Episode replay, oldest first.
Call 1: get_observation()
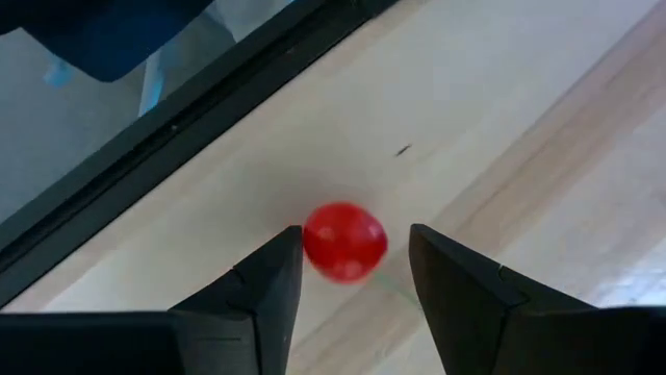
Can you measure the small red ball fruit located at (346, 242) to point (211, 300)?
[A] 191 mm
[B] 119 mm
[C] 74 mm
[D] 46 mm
D
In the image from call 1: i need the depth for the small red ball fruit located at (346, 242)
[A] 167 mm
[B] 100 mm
B
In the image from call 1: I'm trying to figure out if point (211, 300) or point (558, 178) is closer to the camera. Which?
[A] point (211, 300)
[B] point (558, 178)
A
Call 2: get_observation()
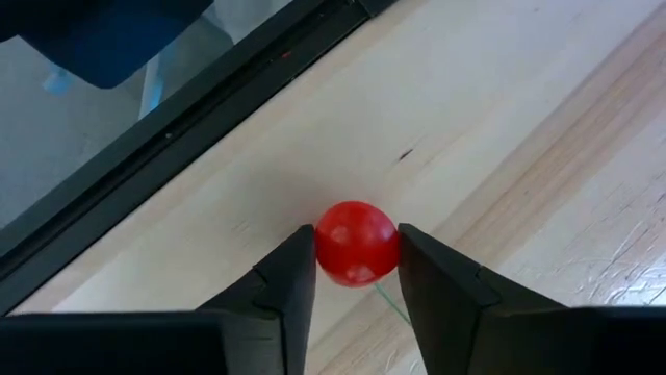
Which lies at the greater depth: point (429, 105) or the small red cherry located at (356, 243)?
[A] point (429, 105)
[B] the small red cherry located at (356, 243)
A
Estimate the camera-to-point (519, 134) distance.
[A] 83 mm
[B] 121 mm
B
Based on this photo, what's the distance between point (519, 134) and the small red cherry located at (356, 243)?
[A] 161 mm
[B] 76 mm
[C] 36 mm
B
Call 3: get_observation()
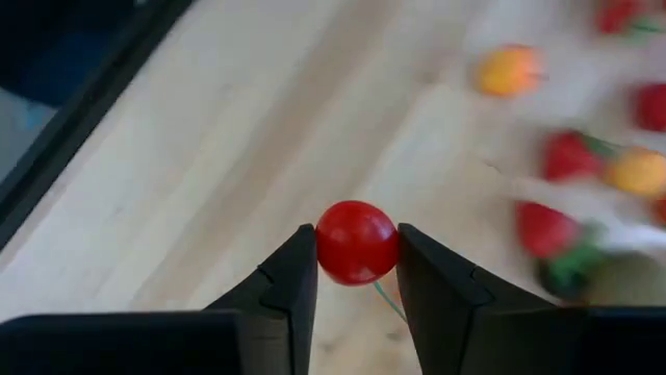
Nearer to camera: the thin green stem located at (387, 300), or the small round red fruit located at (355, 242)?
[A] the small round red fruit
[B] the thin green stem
A
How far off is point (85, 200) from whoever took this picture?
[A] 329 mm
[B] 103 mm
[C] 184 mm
C
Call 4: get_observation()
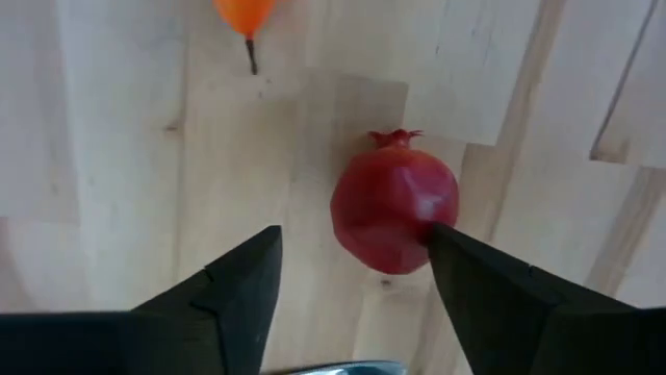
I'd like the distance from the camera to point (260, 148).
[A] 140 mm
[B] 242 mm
A
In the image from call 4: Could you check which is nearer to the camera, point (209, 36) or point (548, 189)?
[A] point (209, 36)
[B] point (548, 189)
A
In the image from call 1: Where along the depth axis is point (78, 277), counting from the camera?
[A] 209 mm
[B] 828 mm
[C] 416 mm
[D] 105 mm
D
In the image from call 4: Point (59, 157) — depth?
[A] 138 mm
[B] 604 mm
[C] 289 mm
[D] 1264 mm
A
